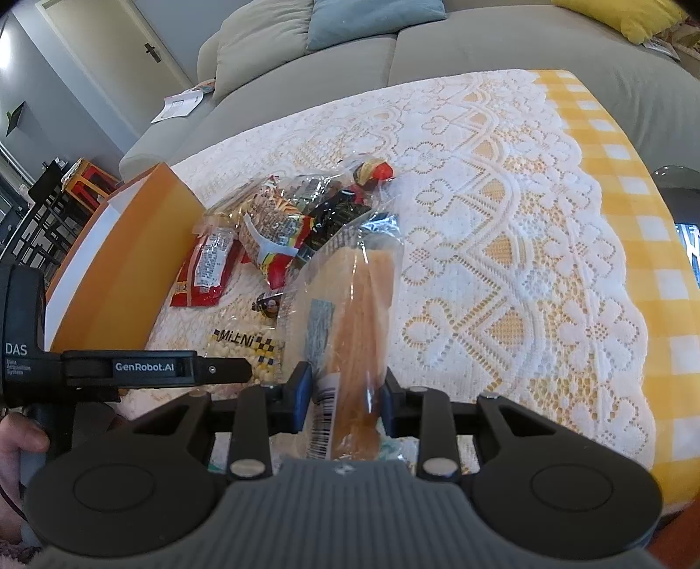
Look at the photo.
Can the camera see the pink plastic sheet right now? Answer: no
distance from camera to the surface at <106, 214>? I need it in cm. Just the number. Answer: 47.0
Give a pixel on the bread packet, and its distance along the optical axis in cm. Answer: <355, 333>, 12.9 cm
